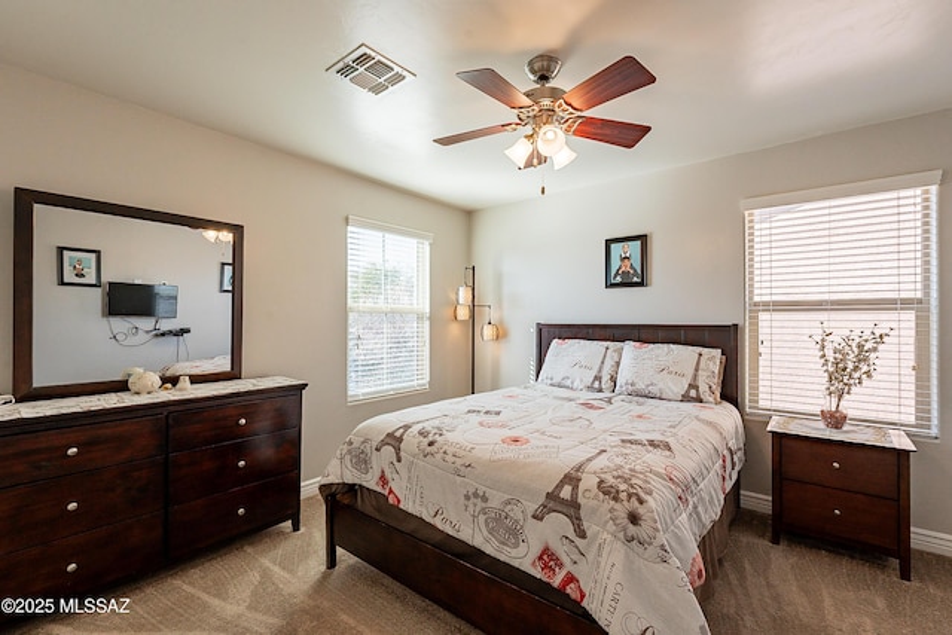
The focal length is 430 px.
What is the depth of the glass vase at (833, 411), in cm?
261.3
